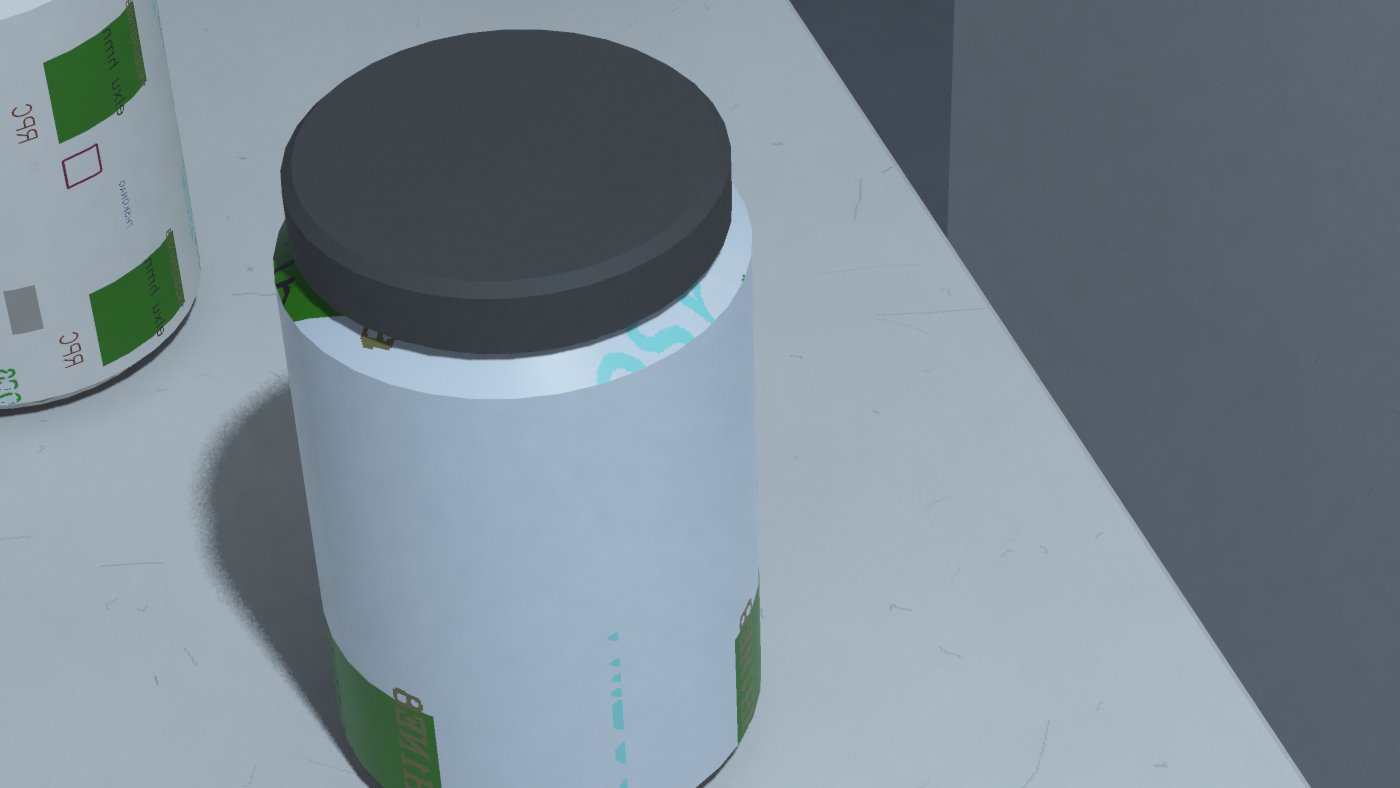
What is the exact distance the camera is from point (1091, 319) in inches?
49.29

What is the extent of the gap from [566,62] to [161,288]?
169 mm

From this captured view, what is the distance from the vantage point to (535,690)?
54.3cm

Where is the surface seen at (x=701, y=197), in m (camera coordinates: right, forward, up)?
(0.000, 0.506, 0.032)

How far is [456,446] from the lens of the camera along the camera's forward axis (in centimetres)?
50.7

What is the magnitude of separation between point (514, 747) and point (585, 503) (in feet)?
0.193

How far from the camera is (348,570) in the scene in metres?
0.544

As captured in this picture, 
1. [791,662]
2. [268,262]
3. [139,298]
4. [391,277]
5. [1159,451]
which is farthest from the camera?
[1159,451]

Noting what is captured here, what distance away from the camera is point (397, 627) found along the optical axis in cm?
54.2

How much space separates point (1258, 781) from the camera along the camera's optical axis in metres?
0.581

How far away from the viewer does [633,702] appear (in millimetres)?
551

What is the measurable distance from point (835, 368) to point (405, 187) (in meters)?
0.185

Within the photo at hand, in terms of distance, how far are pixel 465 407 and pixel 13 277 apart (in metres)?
0.179

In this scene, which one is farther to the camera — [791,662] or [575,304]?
[791,662]

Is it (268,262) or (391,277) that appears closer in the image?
(391,277)

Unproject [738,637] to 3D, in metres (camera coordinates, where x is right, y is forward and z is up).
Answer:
(0.007, 0.567, -0.044)

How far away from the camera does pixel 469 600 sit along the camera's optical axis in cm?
53.0

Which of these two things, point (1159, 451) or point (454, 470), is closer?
point (454, 470)

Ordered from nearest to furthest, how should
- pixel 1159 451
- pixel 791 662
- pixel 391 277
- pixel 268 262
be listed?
pixel 391 277 → pixel 791 662 → pixel 268 262 → pixel 1159 451

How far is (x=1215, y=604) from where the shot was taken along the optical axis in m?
1.194

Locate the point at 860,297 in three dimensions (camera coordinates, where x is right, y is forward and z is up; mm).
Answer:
(36, 694, 22)

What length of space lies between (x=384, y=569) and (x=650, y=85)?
9.5 centimetres

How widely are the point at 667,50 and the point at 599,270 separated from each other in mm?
286
